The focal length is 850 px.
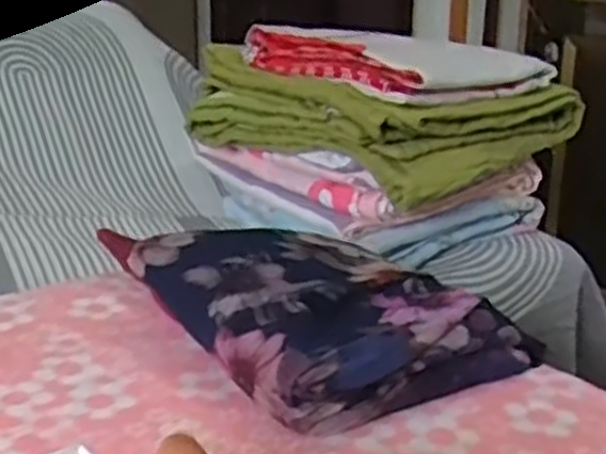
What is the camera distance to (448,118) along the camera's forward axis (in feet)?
3.615

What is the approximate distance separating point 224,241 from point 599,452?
0.309m

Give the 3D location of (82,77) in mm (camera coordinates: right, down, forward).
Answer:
(-396, -270, 1545)

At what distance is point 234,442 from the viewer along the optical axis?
1.646ft

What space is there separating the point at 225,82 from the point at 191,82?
347 mm

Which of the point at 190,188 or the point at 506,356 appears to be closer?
the point at 506,356

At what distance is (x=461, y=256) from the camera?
120.5cm

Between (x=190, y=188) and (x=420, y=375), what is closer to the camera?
(x=420, y=375)

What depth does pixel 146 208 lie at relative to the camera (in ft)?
4.603

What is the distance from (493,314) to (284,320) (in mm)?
156

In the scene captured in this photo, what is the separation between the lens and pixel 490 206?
1.214 metres

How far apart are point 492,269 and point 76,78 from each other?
2.695 feet

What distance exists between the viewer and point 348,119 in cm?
106.1

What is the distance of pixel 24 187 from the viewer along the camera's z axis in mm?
1326

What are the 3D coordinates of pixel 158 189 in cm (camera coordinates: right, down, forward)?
(-24.4, -6.4, 144.4)

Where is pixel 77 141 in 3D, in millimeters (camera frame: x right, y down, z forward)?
(-383, -146, 1458)

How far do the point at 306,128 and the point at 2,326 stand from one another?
1.909ft

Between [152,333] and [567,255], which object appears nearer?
[152,333]

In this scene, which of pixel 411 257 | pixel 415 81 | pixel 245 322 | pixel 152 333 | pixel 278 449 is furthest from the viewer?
pixel 411 257

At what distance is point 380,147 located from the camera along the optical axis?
1.069m

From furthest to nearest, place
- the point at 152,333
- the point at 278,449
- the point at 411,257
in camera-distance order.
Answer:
the point at 411,257 → the point at 152,333 → the point at 278,449

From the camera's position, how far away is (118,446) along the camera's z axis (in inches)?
19.52

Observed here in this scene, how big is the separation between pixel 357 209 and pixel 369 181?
42 mm
